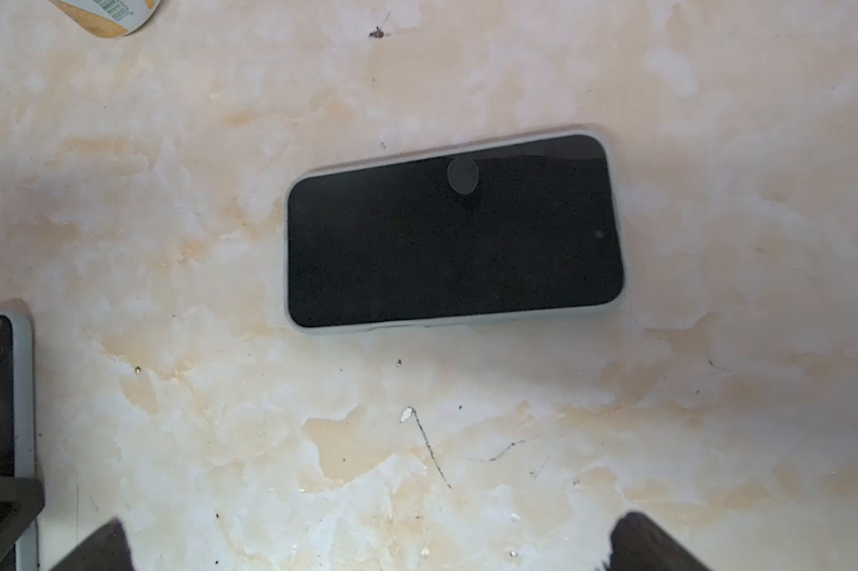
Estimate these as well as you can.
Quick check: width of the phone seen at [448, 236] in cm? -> Just about 7.4 centimeters.
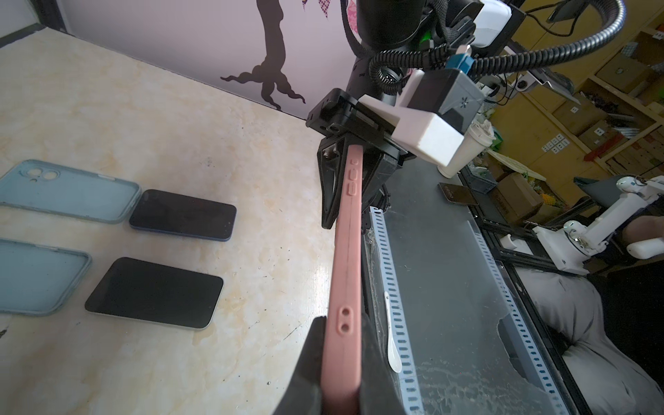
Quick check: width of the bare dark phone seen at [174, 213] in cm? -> Just about 6.8 centimeters.
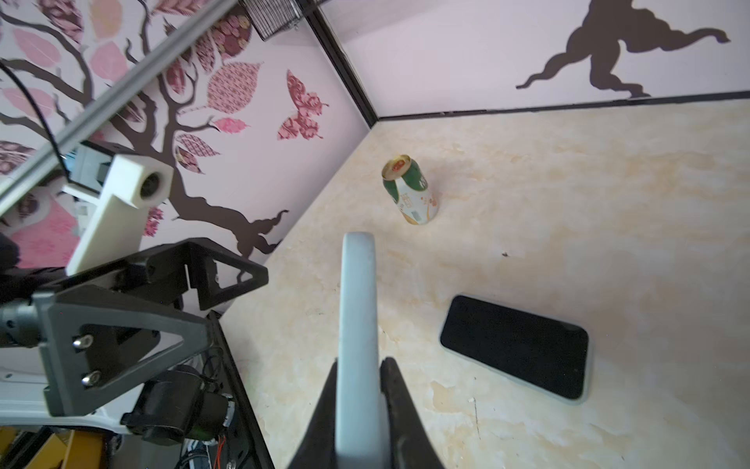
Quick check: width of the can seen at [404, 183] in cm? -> Just about 6.2 centimeters.
